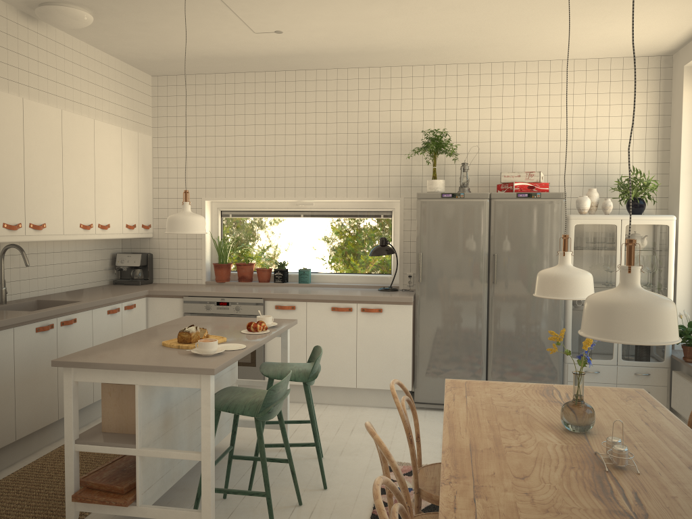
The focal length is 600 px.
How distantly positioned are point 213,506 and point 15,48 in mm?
3169

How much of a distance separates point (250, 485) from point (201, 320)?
1118mm

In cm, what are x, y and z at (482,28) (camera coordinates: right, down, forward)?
(97, -161, 425)

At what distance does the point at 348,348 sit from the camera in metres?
4.89

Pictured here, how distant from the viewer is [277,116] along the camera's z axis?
548 cm

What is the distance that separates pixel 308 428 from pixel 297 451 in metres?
0.44

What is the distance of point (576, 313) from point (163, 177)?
152 inches

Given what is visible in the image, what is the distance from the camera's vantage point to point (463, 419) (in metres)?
2.27

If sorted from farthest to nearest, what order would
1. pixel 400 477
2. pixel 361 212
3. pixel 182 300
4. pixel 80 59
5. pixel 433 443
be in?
pixel 361 212 → pixel 182 300 → pixel 80 59 → pixel 433 443 → pixel 400 477

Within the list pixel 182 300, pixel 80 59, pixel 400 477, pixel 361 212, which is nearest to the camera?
pixel 400 477

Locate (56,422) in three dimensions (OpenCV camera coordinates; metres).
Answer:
(-1.98, 1.15, 4.11)

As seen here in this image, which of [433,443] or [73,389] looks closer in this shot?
[73,389]

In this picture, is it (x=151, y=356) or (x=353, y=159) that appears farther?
(x=353, y=159)

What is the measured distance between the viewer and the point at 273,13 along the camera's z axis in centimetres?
399

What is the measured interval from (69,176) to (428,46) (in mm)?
2910

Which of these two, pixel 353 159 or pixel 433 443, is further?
pixel 353 159

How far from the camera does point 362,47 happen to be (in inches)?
186

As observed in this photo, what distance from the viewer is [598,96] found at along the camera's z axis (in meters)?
4.99

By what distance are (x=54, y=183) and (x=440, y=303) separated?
9.92 ft

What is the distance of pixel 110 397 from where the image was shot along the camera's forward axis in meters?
2.90

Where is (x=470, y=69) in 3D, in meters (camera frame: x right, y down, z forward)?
(1.07, -1.59, 5.16)

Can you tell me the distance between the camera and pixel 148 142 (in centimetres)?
562

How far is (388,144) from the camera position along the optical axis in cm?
532
